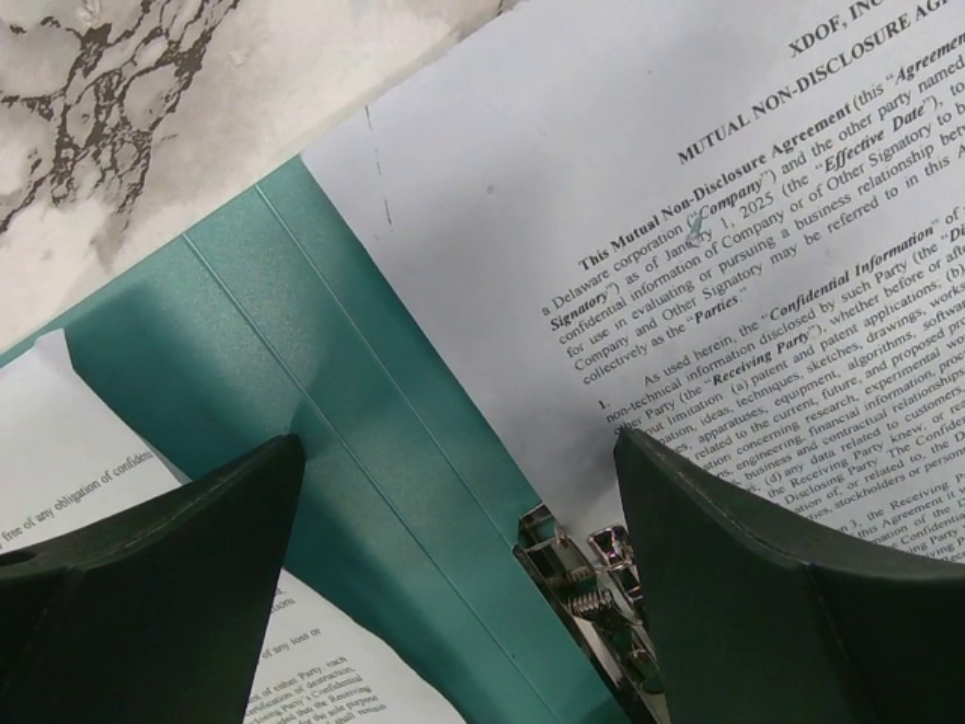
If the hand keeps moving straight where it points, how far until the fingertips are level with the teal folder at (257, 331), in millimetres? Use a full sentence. The approach-axis offset between the TCP and the teal folder at (257, 331) is 17 mm.
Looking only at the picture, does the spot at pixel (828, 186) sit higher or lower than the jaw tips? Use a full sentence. In the picture, the spot at pixel (828, 186) appears higher than the jaw tips.
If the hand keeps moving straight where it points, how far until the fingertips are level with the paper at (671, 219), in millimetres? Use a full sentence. The approach-axis offset between the TCP and the paper at (671, 219) is 32 mm.
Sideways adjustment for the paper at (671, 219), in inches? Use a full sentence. The left-right offset of the paper at (671, 219) with respect to the end effector is 1.9 in to the right.
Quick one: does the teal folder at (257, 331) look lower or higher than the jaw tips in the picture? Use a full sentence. In the picture, the teal folder at (257, 331) appears higher than the jaw tips.
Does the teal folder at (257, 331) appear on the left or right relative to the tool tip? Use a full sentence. Relative to the end effector, the teal folder at (257, 331) falls on the left.
